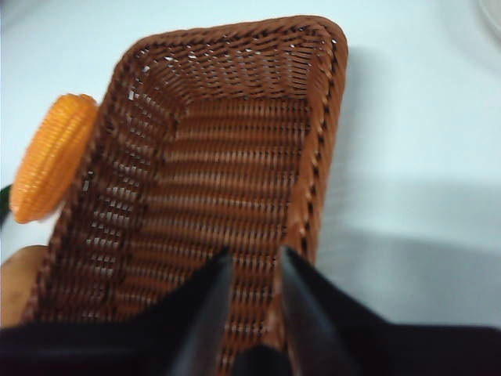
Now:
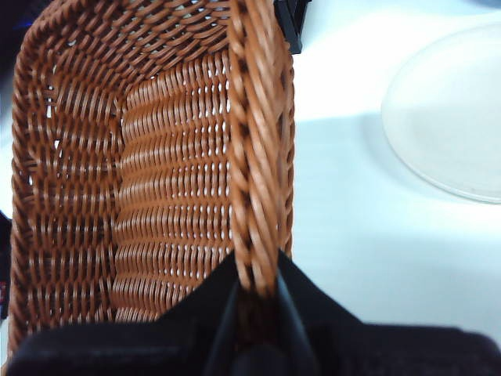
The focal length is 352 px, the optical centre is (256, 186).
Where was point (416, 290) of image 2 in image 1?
[490, 197]
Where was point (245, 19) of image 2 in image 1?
moved
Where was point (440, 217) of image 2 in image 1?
out of view
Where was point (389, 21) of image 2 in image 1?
out of view
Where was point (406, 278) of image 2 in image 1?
[478, 183]
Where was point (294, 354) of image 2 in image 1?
on the gripper
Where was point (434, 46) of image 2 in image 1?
out of view
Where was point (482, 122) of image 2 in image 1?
out of view
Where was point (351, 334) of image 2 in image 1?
on the gripper
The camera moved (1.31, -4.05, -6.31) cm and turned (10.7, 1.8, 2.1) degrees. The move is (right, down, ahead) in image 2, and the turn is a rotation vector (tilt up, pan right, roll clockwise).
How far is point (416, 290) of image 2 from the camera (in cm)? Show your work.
In image 1: (490, 197)
Lens distortion: small
Corrected for the turn = (490, 197) rotated by (-10.7, -1.8, -2.1) degrees = (481, 255)
Parallax in x = 481 - 416 = 65 px
Pixels from centre = 481 - 256 = 225 px
Depth = (focal length * move right - pixels from centre * move ahead) / parallax = (352 * 1.31 - 225 * (-6.31)) / 65 = (461.12 - (-1419.75)) / 65 = 1880.87 / 65 = 28.9 cm
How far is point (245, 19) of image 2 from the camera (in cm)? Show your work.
In image 1: it moved, so can't triangulate
Depth: about 11.2 cm
